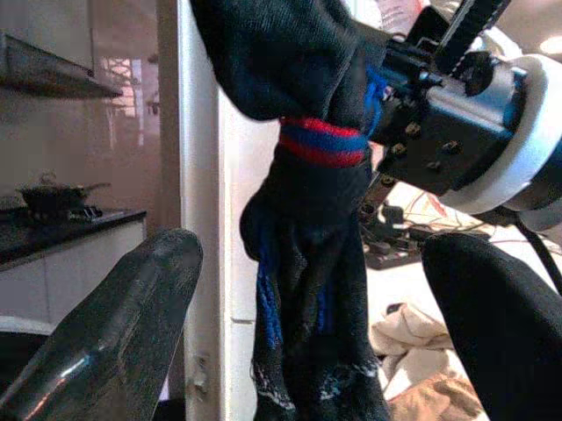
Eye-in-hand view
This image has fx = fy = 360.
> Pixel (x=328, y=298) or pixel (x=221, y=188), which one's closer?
Pixel (x=328, y=298)
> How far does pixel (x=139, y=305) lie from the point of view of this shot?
Around 0.064 metres
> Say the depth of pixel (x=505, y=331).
Around 0.071 metres
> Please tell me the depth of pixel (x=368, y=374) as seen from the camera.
Around 0.119 metres
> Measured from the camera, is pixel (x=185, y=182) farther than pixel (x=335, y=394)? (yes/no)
Yes
